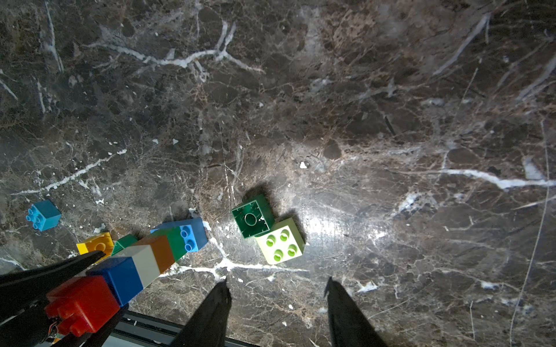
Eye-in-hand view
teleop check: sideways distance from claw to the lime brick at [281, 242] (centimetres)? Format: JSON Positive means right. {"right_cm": 0.5}
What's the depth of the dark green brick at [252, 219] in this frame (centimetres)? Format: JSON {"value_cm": 20.0}
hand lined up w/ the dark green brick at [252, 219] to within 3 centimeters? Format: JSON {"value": false}
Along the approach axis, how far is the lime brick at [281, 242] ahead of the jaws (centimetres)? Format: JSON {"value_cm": 8.3}
